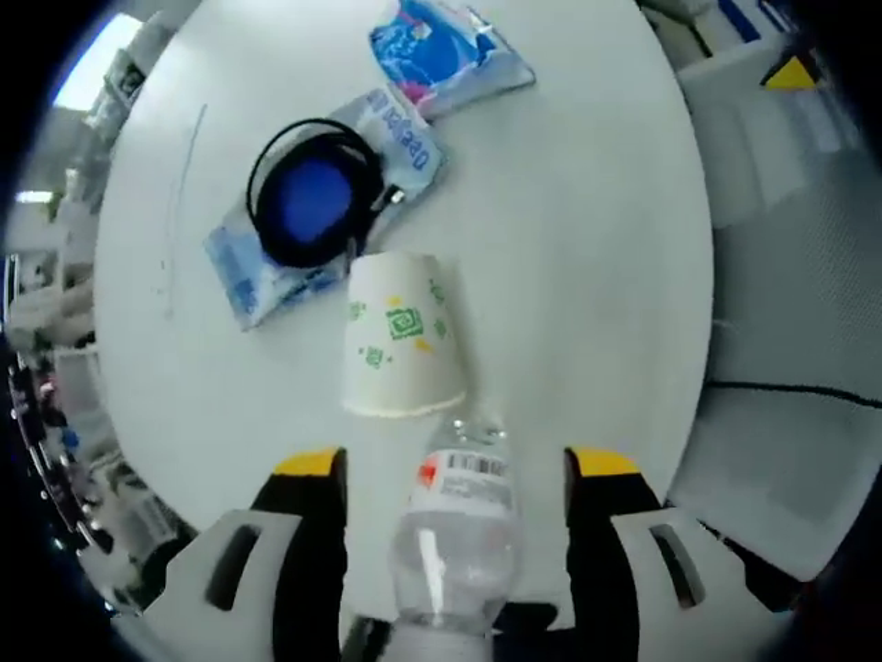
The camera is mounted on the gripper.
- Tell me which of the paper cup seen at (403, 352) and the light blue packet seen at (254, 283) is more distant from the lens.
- The light blue packet.
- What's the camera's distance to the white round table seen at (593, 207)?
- That's 17.4 centimetres.
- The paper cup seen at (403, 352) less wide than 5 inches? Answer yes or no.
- yes
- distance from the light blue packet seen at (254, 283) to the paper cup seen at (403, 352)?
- Looks like 15.5 centimetres.
